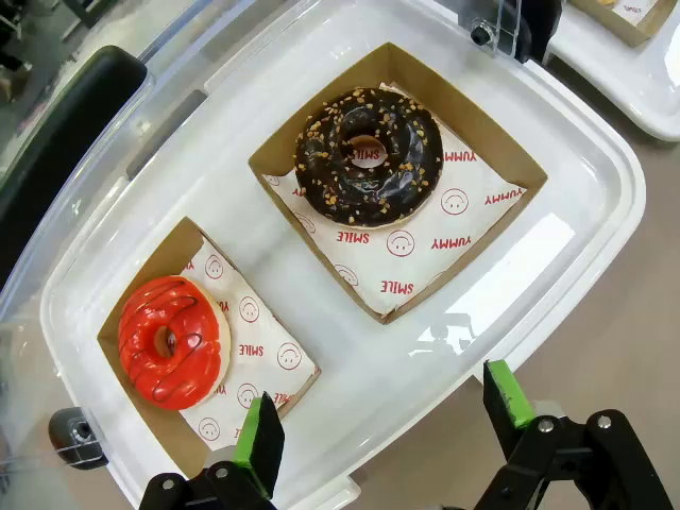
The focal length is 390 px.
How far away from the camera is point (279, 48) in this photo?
282 mm

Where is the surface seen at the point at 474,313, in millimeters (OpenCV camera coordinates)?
(83, 33, 225)

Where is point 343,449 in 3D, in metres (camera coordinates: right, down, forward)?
(0.003, 0.120, 0.224)

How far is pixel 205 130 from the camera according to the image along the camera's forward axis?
0.289 m

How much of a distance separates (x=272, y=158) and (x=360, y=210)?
7.6 centimetres

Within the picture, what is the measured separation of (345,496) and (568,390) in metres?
0.159

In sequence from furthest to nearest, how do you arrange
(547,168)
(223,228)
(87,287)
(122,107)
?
(87,287) > (223,228) > (547,168) > (122,107)

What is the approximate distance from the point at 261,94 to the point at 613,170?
0.858 ft

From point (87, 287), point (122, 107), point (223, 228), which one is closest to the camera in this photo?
point (122, 107)

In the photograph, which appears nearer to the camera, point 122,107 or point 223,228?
point 122,107

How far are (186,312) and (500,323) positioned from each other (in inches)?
7.76

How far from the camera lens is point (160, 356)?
0.237 m

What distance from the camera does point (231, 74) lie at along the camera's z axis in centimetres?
28.7

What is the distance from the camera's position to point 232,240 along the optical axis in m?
0.270

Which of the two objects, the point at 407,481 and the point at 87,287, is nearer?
the point at 407,481

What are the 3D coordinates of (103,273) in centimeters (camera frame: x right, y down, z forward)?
(-20.8, 1.2, 29.8)

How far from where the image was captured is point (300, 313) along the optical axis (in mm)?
253

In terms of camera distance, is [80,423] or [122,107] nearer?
[122,107]

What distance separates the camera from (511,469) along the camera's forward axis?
0.075 meters

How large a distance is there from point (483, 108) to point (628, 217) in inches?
4.65

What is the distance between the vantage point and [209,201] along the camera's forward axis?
27.9 cm

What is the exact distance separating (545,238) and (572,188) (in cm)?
3.9

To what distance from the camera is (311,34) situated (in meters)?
0.277
